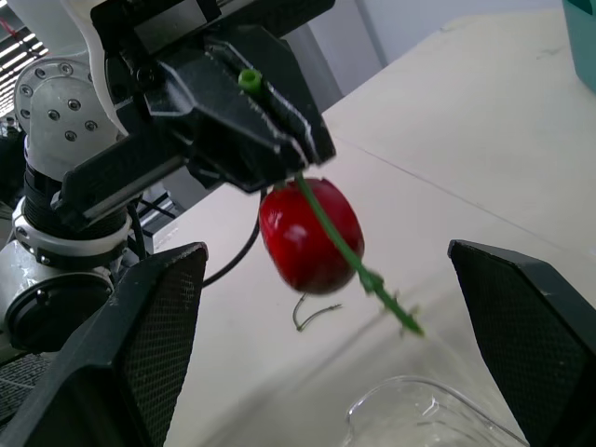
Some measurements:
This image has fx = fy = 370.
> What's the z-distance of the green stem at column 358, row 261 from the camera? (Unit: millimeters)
92
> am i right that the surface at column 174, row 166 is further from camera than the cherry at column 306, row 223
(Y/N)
Y
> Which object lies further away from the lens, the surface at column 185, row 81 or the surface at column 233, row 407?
surface at column 233, row 407
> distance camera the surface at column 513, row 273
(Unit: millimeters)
72
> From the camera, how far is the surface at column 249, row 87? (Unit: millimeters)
72
